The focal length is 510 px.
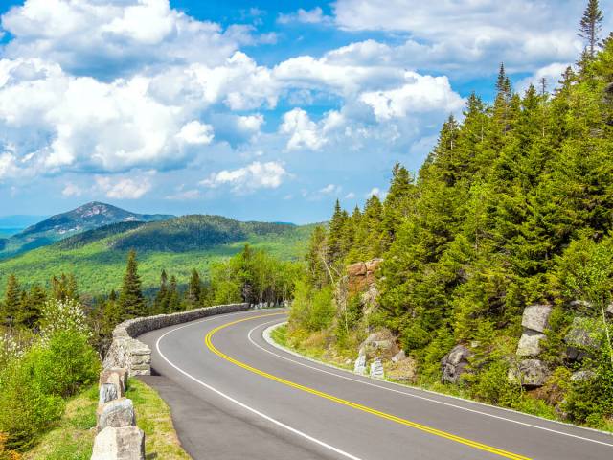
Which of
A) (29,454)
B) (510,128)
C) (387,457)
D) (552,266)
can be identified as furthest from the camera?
(510,128)

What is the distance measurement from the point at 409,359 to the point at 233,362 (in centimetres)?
991

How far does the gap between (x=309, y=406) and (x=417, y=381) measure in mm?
9101

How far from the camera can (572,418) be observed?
54.5 ft

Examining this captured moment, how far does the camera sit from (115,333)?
106 ft

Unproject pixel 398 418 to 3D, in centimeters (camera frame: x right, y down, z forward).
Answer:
(294, 599, 1636)

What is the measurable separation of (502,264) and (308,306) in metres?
26.5

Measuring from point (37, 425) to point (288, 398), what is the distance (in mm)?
8489

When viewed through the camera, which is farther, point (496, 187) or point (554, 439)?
point (496, 187)

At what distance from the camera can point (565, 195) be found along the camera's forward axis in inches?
827

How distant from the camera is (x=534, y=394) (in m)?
18.8

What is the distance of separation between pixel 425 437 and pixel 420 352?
42.6 ft

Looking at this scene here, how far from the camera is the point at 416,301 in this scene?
28.1 m

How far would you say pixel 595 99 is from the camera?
112ft

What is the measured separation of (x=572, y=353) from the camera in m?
18.0

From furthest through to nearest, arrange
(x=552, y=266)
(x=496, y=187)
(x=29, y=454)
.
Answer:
1. (x=496, y=187)
2. (x=552, y=266)
3. (x=29, y=454)

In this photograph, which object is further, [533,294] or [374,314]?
[374,314]

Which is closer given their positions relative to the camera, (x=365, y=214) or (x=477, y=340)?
(x=477, y=340)

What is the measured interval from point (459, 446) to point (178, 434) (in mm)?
7405

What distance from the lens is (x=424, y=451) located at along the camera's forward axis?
41.9ft

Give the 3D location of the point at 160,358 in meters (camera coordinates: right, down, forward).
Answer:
(-8.41, 7.42, 29.61)

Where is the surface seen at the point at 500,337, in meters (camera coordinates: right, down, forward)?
(8.19, 4.55, 21.72)

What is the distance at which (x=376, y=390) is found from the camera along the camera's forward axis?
2147 cm
